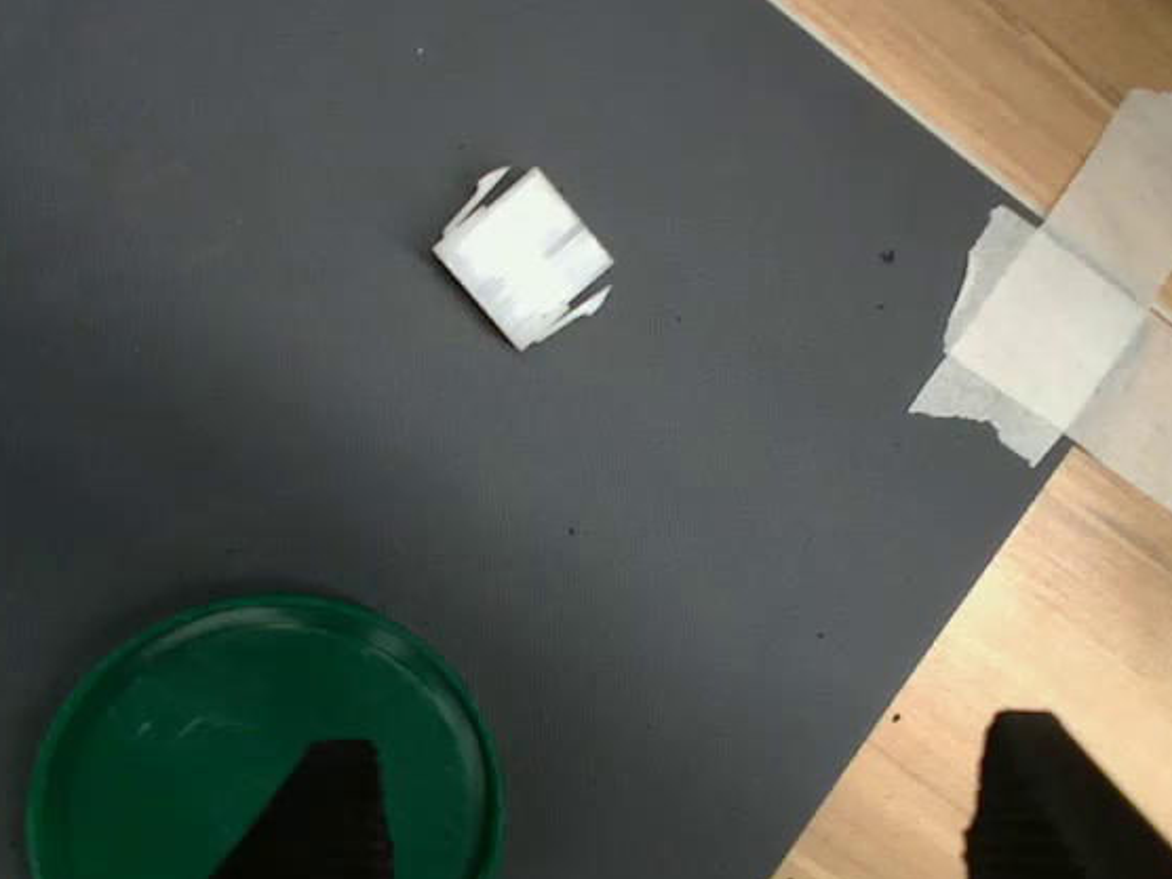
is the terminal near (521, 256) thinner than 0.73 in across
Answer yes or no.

no

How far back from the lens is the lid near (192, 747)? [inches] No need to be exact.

About 10 in.

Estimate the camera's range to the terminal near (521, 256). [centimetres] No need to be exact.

The terminal near (521, 256) sits about 24 cm away.

